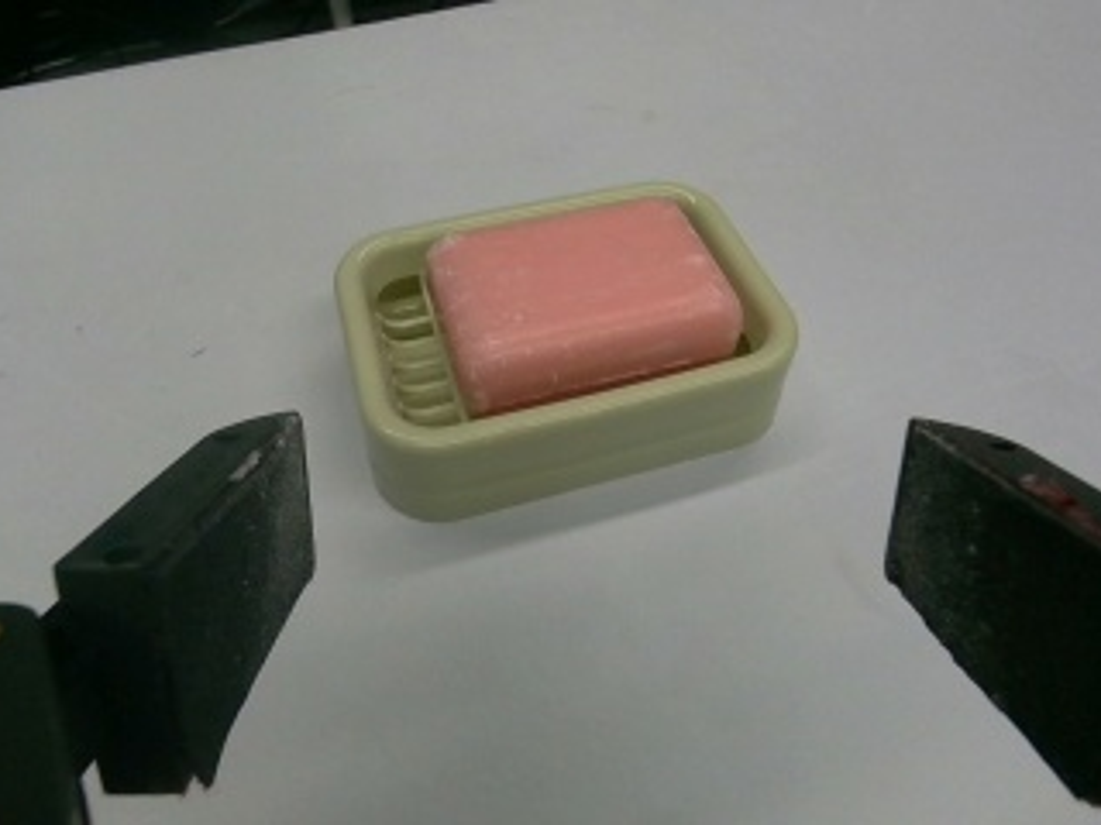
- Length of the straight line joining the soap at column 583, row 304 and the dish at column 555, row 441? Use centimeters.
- 3.6 centimeters
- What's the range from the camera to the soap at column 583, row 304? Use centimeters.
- 19.3 centimeters
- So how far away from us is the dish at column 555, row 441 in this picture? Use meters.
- 0.192 meters
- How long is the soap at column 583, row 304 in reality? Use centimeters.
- 7.5 centimeters
